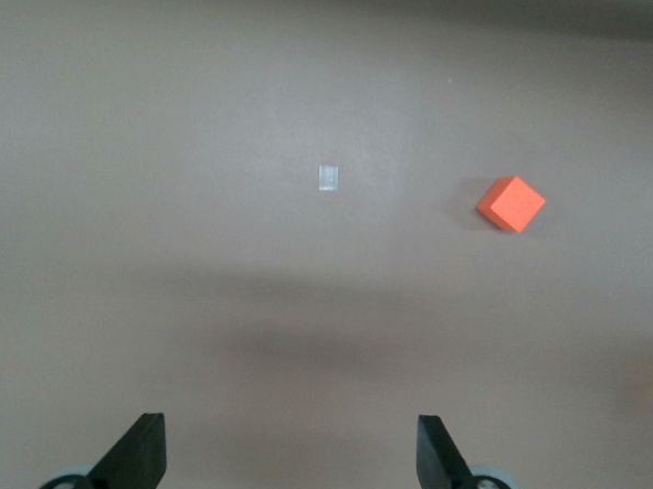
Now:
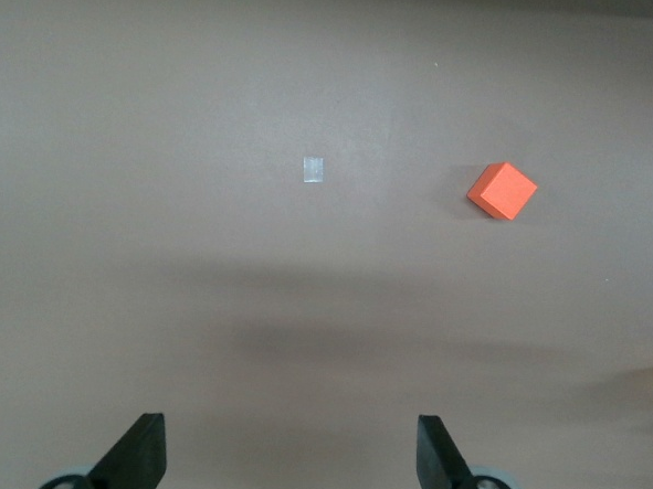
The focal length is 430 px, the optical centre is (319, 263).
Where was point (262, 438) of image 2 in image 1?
[269, 439]
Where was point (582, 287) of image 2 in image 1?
[586, 299]
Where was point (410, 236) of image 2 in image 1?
[420, 245]
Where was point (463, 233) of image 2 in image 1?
[472, 243]
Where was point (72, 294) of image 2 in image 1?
[89, 292]
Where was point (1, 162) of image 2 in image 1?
[26, 162]
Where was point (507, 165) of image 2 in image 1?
[516, 178]
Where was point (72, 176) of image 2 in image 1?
[94, 177]
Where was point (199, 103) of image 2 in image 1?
[220, 110]
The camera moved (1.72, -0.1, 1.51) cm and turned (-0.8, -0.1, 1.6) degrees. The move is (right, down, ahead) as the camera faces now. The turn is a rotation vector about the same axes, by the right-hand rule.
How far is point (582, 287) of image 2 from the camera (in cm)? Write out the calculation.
Match in image 1: (586, 299)
Lens distortion: small
Corrected for the turn = (586, 299) rotated by (0.8, 0.1, -1.6) degrees = (588, 286)
Parallax in x = 588 − 582 = 6 px, too small to triangulate
Estimated depth ≈ 56.4 cm
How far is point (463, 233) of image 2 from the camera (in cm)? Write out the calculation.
Match in image 1: (472, 243)
Lens distortion: small
Corrected for the turn = (472, 243) rotated by (0.8, 0.1, -1.6) degrees = (472, 233)
Parallax in x = 472 − 463 = 9 px, too small to triangulate
Estimated depth ≈ 55.1 cm
